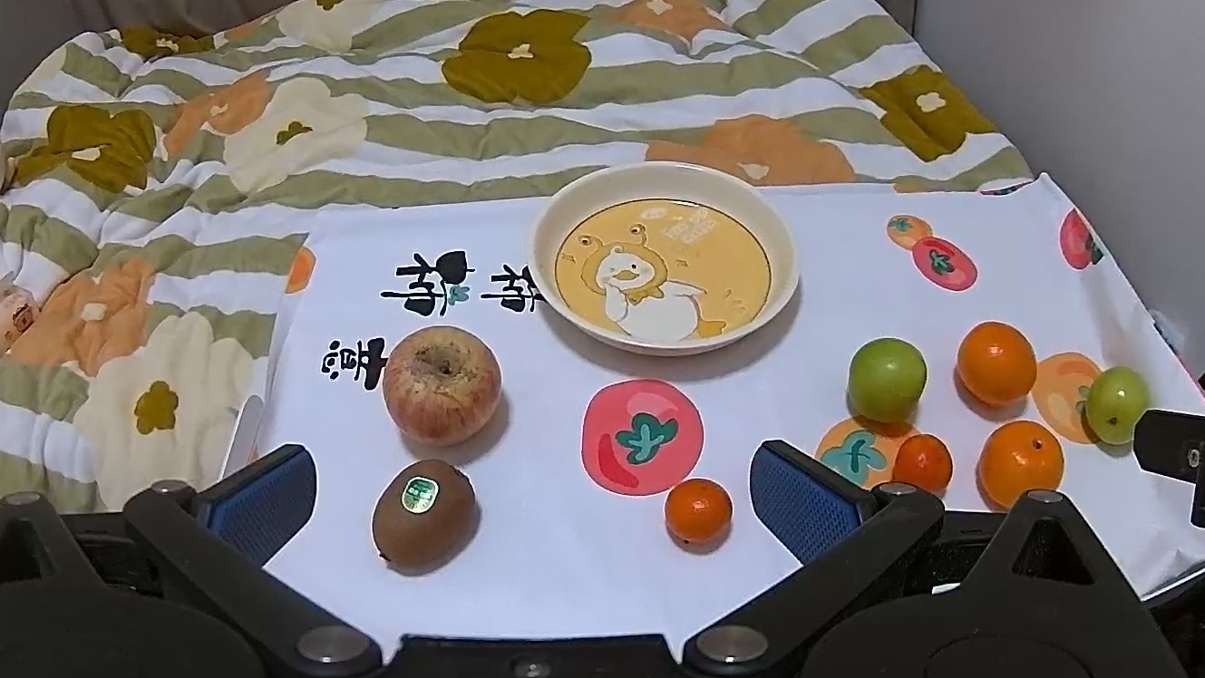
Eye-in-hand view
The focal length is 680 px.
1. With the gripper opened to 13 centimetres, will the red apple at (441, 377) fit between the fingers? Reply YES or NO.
YES
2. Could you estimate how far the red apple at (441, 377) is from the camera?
38.0 centimetres
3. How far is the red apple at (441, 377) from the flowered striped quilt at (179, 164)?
86.0 centimetres
